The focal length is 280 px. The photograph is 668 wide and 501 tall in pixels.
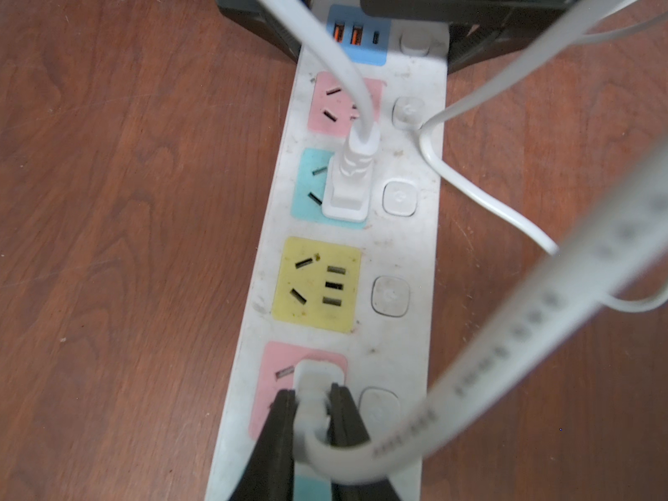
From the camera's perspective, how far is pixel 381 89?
0.143 meters

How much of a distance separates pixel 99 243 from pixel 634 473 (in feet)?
0.928

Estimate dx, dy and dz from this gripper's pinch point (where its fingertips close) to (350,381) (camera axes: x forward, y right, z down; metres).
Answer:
(0.014, 0.011, -0.003)

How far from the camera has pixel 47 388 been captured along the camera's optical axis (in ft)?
0.422

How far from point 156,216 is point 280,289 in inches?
3.52

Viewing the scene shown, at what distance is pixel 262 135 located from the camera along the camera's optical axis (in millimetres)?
166

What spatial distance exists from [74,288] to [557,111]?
29.4cm

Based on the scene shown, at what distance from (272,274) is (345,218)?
0.039m

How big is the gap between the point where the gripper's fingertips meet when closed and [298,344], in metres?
0.025

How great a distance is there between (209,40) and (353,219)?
15.7 centimetres

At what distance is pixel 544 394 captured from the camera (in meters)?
0.143

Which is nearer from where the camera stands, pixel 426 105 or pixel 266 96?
pixel 426 105

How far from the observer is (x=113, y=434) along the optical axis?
0.126 metres

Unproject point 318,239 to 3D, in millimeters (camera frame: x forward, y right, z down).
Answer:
(124, -7, -5)

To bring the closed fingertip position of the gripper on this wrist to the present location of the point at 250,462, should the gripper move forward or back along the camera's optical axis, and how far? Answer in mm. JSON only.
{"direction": "back", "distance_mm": 31}

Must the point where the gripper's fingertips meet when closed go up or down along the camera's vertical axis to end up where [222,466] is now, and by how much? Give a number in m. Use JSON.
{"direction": "down", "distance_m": 0.025}

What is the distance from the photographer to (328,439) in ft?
0.262

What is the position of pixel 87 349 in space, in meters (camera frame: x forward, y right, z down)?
(0.134, -0.124, 0.046)

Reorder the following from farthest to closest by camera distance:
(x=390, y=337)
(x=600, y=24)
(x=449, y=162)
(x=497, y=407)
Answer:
(x=600, y=24) → (x=449, y=162) → (x=497, y=407) → (x=390, y=337)

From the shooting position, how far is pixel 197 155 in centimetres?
16.0

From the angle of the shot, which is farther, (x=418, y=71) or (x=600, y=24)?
(x=600, y=24)

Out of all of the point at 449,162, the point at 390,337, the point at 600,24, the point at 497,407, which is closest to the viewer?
the point at 390,337

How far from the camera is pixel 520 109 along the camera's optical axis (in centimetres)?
18.0

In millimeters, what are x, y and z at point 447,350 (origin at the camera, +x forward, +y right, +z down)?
(145, 56, 46)

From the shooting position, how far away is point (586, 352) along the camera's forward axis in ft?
0.489

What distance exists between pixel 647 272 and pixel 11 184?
356mm
